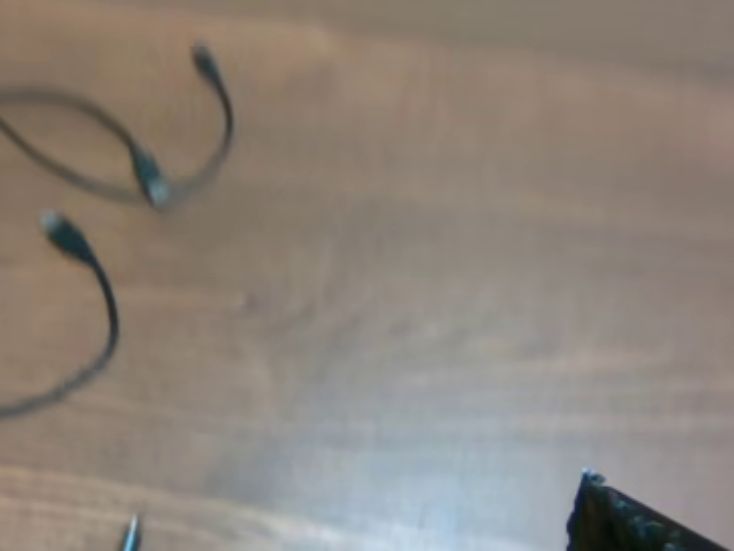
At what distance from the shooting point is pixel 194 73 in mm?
477

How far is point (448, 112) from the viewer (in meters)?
0.494

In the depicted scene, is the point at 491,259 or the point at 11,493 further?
the point at 491,259

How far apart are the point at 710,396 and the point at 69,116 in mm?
447

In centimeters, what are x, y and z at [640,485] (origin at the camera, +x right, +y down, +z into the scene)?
(14.4, 11.3, 37.6)

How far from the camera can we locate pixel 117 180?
419mm

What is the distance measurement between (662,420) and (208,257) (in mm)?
279

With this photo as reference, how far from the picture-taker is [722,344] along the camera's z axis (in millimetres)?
431

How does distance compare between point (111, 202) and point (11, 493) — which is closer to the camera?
point (11, 493)

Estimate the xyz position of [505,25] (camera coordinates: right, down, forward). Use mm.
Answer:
(103, -193, 529)

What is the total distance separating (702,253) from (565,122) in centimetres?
12.9

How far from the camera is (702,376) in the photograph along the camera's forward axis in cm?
41.7

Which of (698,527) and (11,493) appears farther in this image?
(698,527)

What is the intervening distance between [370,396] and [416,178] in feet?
0.530

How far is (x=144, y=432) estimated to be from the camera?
340 mm

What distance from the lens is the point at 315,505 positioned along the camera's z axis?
0.339 metres

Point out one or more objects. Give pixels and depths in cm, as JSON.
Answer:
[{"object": "counter", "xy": [480, 281], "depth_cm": 42.5}]

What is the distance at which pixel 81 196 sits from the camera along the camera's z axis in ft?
1.338
